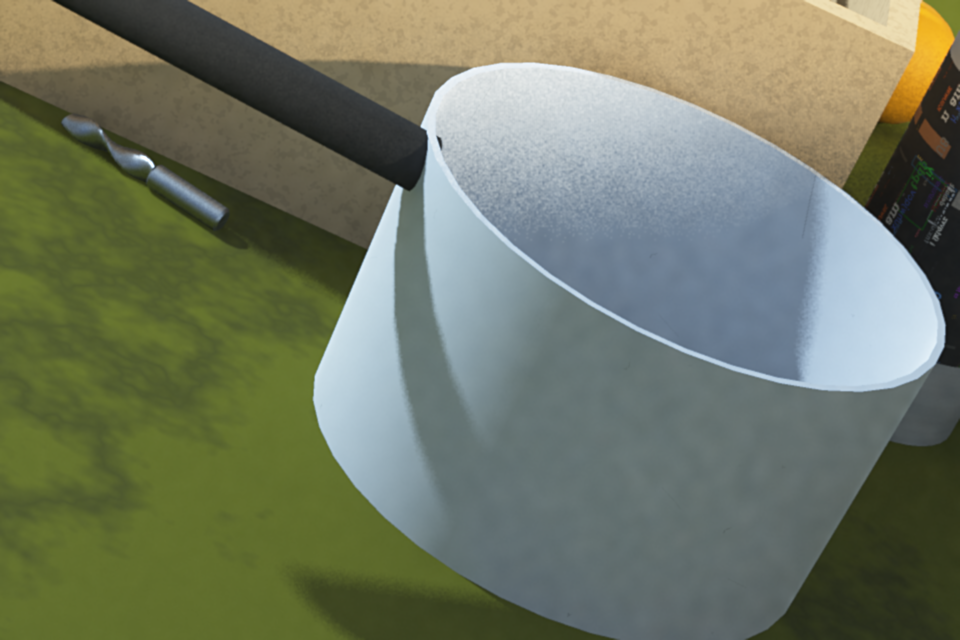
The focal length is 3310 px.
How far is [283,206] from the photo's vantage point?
1.304m

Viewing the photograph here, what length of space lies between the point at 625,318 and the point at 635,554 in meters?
0.190

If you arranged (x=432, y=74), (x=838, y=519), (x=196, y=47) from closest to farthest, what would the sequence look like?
(x=196, y=47), (x=838, y=519), (x=432, y=74)

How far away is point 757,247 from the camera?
4.147 feet

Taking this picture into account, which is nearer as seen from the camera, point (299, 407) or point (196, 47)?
point (196, 47)

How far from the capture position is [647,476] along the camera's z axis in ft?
3.619

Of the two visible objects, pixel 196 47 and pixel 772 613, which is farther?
pixel 772 613

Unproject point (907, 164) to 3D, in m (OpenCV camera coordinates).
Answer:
(0.170, -0.062, 1.318)

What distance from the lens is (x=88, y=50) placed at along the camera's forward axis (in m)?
1.289

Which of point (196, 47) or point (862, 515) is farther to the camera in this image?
point (862, 515)

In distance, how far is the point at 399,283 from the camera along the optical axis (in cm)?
113.7

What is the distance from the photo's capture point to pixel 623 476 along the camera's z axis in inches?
43.42

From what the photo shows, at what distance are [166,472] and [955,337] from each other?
1.208ft

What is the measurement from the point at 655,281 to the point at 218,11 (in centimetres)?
19.8

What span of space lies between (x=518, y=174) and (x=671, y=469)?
190 millimetres

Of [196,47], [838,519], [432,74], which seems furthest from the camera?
[432,74]

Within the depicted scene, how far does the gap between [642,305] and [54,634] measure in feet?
1.156

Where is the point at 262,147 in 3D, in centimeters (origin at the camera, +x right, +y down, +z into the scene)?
(-8.5, -6.7, 129.5)

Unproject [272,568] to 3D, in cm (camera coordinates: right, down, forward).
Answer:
(-6.8, 8.2, 109.0)

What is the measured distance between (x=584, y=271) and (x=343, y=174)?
10.2cm

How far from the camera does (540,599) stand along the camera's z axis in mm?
1130

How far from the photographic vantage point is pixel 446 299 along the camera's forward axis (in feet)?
3.654

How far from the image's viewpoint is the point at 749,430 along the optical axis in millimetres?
1097
